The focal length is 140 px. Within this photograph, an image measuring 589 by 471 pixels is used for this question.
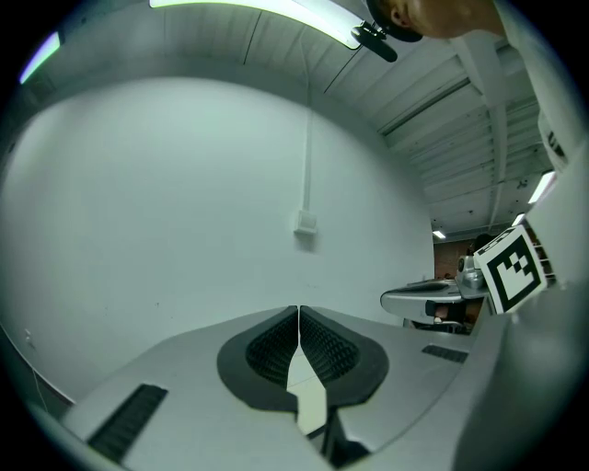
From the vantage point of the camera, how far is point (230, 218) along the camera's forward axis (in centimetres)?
46.6

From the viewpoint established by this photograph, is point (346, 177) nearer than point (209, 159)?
No

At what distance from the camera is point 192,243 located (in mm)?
401

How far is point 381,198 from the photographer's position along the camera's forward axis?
901 millimetres

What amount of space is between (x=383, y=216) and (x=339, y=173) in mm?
448

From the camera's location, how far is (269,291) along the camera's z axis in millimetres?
491

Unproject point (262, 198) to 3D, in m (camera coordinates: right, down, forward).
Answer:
(-0.134, -0.152, 0.527)

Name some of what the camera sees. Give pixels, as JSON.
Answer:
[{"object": "matt painted wall", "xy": [166, 185]}]

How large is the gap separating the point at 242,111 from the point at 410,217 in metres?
1.555

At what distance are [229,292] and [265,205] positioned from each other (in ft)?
1.140

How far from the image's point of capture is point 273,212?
1.769 feet

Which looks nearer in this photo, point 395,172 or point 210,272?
point 210,272

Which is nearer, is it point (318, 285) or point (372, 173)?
point (318, 285)

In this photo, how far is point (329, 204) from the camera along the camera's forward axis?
0.670 meters

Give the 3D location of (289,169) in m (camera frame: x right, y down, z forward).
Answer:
(-0.034, -0.306, 0.594)

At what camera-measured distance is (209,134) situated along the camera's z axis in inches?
17.90

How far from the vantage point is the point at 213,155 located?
457 mm
